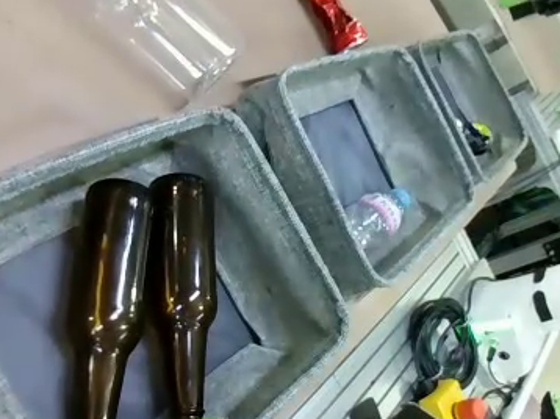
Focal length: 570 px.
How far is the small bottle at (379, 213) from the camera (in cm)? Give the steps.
Real size: about 5.3 cm
Edges: (366, 196), (394, 233)
Size in pixels = sqrt((394 - 366)^2 + (233 - 196)^2) = 46 px
Depth = focal length * real size / size in pixels = 570 * 5.3 / 46 = 65.7 cm
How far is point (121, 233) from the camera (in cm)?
38.8
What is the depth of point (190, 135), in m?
0.465
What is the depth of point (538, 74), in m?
1.942
